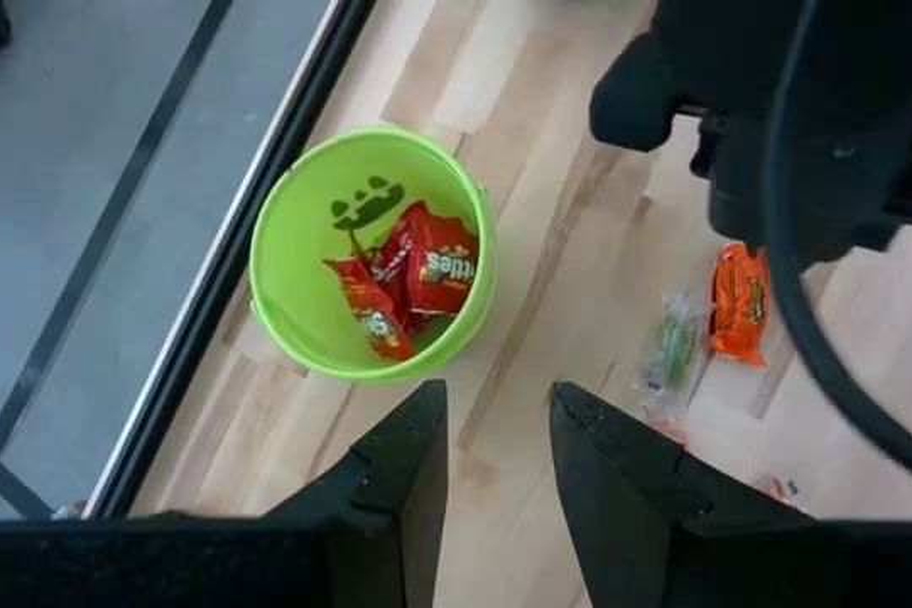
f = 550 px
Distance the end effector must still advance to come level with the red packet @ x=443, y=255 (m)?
0.251 m in the pointing direction.

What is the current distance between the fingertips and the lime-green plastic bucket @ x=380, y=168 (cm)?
Something like 28.0 cm.

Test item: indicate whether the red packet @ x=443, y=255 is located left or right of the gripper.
Should be left.

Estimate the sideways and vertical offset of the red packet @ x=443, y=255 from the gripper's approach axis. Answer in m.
It's 0.016 m to the left and 0.034 m down.

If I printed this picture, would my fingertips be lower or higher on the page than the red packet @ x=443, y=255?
The fingertips are lower in the picture.

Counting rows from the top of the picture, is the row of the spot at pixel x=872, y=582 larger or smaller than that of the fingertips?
The row number is larger for the spot at pixel x=872, y=582.

